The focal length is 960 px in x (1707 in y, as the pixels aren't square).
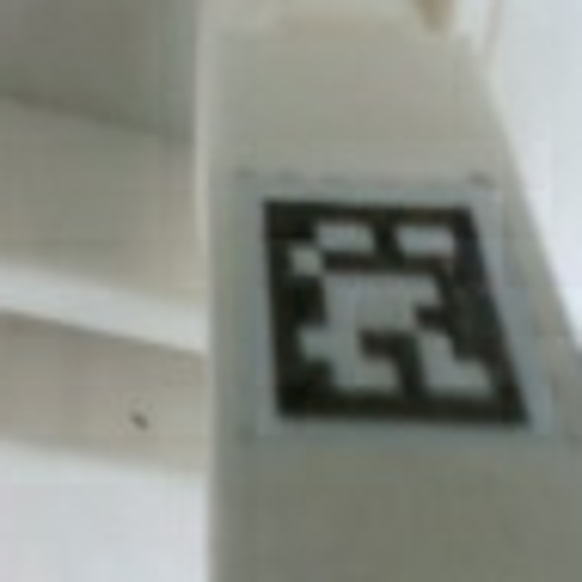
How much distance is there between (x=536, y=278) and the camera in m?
0.090

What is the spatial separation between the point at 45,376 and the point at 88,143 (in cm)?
2.2

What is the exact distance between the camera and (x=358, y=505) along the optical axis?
7.2 cm

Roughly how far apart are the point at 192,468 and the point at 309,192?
51 mm

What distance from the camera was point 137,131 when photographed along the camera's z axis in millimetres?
151

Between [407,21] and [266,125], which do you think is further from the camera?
[407,21]

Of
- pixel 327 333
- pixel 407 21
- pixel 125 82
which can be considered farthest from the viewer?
pixel 125 82

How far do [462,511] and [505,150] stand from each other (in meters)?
0.036

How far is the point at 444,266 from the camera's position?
0.295 ft

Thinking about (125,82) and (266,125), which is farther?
(125,82)

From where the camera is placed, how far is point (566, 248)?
13.2 centimetres

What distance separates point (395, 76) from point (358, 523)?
45 millimetres

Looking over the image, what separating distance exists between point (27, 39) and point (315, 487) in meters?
0.089

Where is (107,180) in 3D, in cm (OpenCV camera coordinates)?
(-2.8, -0.9, 14.4)

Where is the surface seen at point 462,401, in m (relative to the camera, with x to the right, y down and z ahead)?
(0.014, 0.005, 0.080)

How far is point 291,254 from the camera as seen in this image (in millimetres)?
90

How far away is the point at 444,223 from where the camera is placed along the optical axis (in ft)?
0.308

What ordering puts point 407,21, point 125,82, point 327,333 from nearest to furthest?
point 327,333 < point 407,21 < point 125,82

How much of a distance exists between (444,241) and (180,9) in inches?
2.58

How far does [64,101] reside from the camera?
0.489 ft

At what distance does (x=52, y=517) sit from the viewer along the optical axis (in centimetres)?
13.9

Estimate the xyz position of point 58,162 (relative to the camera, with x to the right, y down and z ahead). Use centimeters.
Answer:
(-3.5, -1.1, 14.3)
